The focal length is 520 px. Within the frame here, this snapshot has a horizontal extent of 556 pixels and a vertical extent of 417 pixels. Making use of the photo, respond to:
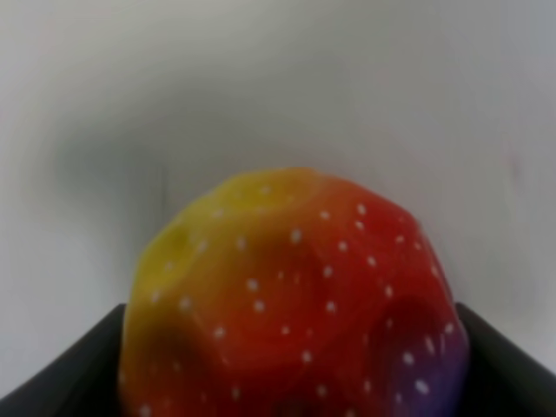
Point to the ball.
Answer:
(291, 313)

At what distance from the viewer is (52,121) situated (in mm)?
132

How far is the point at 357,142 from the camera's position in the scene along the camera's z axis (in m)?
0.130

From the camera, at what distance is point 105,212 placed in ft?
0.438

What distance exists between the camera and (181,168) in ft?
0.432

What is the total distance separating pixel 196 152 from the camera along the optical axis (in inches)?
5.17

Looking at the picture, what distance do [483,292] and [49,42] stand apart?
125 mm

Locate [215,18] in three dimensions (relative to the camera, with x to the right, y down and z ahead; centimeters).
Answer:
(-1.5, -4.7, 12.9)

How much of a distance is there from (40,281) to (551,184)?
0.428ft

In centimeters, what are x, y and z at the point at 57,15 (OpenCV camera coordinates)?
(-5.4, -4.9, 13.1)

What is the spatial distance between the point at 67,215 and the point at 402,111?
8.8cm

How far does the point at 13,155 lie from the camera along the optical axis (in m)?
0.133

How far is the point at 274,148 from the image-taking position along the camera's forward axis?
13.0 centimetres

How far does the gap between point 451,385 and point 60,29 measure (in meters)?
0.119

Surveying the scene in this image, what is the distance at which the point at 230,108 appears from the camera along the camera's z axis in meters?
0.130
